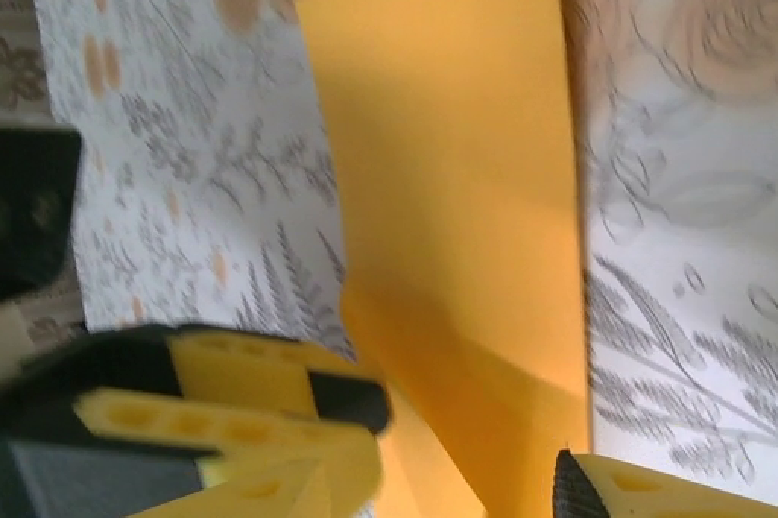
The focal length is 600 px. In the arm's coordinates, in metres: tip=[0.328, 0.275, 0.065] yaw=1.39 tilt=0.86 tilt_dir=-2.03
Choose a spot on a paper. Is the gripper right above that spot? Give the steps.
Paper: pixel (450, 167)
Where the gripper would land: (627, 380)
Offset right in the picture ~ -0.050 m
Offset up in the picture ~ 0.043 m
Picture right, in the arm's axes = (cos(yaw), sin(yaw)) = (cos(1.39), sin(1.39)) = (0.180, 0.984)
Picture up, in the arm's axes = (-sin(yaw), cos(yaw)) = (-0.984, 0.180)
Move = offset right * picture right + offset up * picture up = -0.050 * (0.180, 0.984) + 0.043 * (-0.984, 0.180) = (-0.051, -0.041) m
New position = tip + move = (0.328, 0.275) + (-0.051, -0.041) = (0.277, 0.234) m
Distance to move = sqrt((-0.051)**2 + (-0.041)**2) = 0.065 m
Lined up (within 0.02 m)? 0.065 >= 0.02, so no
